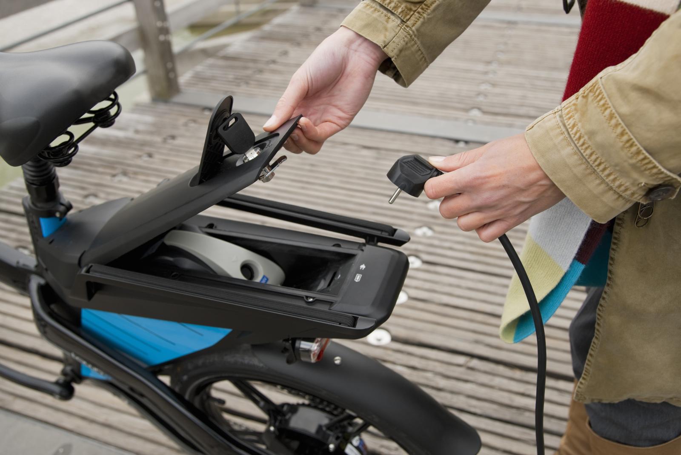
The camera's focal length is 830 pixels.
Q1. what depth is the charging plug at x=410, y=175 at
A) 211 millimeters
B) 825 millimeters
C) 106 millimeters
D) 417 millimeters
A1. B)

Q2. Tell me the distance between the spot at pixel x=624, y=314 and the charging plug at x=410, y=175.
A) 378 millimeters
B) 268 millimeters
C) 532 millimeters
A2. B)

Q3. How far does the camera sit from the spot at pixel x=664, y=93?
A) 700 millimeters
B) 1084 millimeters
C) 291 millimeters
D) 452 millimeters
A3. A)

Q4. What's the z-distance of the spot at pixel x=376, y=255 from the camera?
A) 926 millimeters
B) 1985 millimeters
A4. A)

